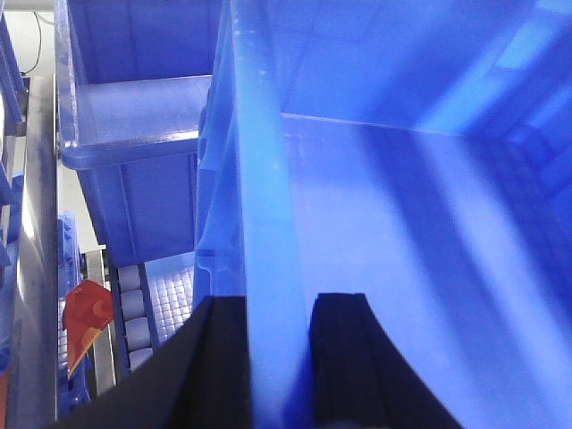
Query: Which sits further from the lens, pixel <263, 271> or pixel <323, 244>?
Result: Pixel <323, 244>
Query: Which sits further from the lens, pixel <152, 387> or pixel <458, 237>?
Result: Pixel <458, 237>
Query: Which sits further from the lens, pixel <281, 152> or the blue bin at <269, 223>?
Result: Pixel <281, 152>
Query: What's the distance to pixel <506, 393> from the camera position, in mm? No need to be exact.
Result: 280 millimetres
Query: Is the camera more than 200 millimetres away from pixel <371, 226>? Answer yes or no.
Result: Yes
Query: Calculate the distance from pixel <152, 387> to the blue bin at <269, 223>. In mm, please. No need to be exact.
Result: 66 millimetres
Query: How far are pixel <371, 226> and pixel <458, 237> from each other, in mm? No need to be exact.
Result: 72 millimetres
